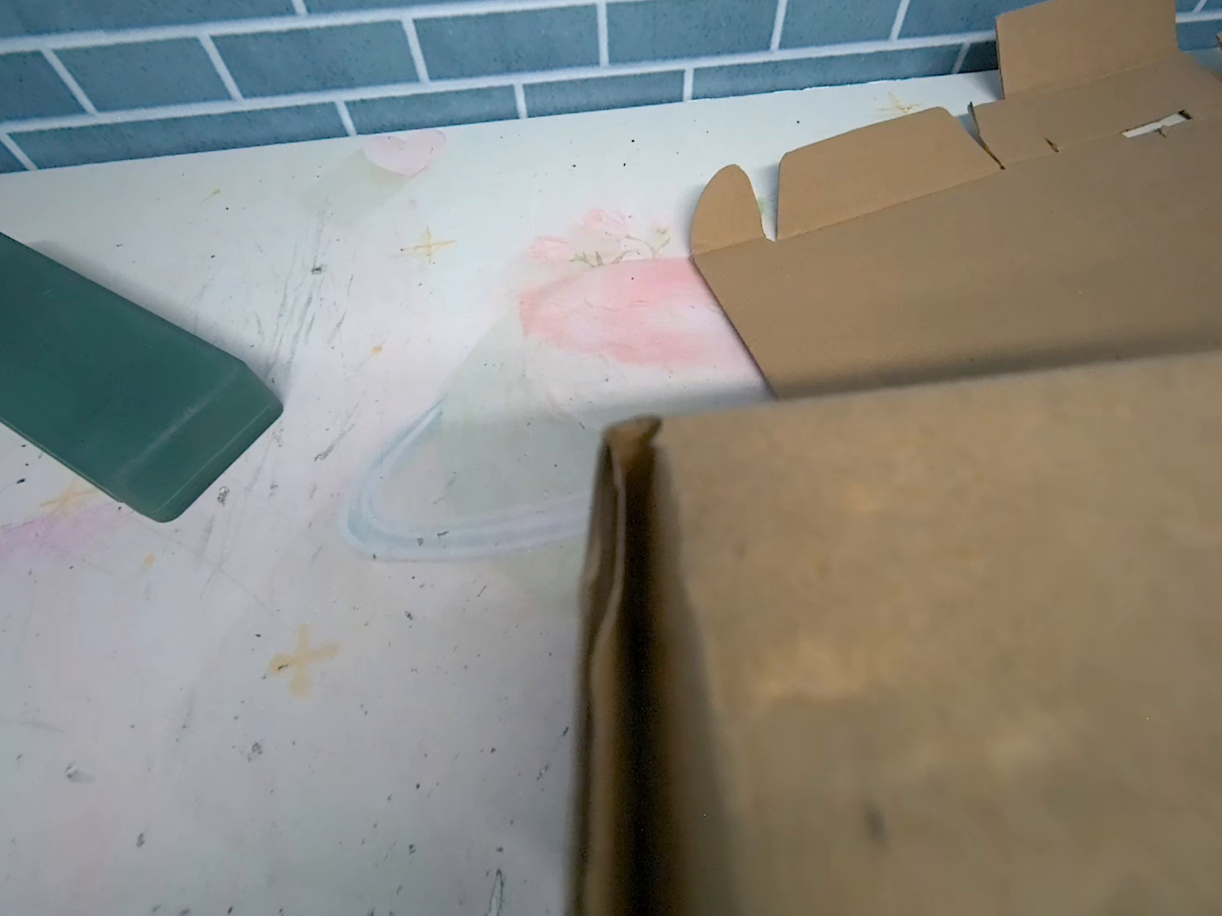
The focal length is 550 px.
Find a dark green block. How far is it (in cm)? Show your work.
Location: (124, 397)
Opposite edges: (23, 436), (114, 293)
Span in the image = √((114 - 23)² + (436 - 293)²) = 169 px
Physical span ≈ 7.4 cm
Depth = focal length · physical span / span in the image = 550 · 7.4 / 169 = 24.1 cm
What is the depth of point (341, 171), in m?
0.354
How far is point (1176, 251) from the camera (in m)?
0.309
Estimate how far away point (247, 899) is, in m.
0.170
